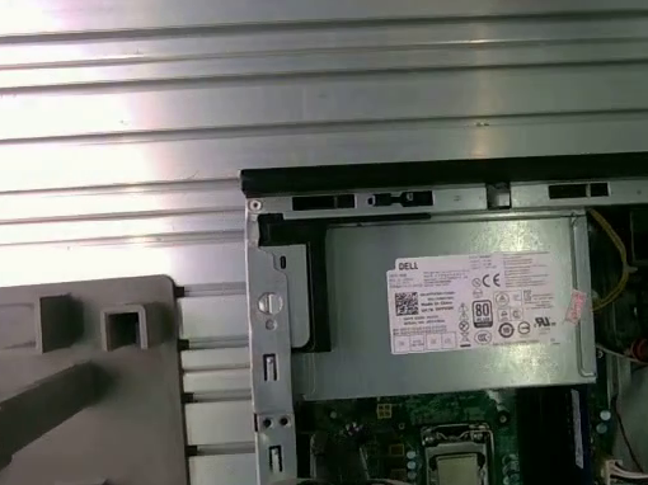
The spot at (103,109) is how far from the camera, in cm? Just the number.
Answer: 38.0
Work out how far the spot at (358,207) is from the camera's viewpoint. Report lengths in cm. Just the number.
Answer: 21.7
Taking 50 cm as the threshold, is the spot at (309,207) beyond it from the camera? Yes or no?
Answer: no
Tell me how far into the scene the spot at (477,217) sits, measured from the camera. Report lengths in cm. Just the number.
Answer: 22.8
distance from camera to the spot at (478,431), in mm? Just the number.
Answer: 363
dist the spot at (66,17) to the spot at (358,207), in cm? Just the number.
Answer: 31.3
